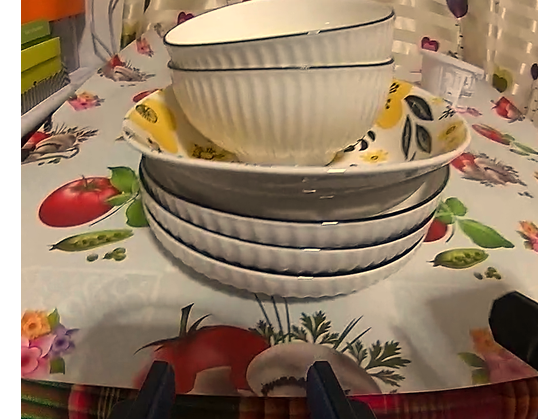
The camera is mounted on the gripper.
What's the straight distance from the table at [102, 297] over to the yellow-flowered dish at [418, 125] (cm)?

Looks like 20.4 cm.

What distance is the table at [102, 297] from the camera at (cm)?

16.6 cm, roughly.

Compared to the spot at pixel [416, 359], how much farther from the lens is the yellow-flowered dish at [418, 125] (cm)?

About 4.6 cm.

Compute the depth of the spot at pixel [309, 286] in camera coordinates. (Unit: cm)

It's 15.3 cm away.

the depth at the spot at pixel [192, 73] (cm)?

Maybe 14.3 cm.

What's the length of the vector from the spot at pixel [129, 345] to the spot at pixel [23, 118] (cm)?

Roughly 47.2 cm.

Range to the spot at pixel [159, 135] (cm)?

Close to 18.4 cm.

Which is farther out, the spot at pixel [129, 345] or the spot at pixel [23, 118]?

Farther: the spot at pixel [23, 118]

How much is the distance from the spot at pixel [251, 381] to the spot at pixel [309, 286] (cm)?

About 4.8 cm, straight-line.

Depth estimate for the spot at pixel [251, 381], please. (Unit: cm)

Roughly 13.3 cm from the viewpoint.

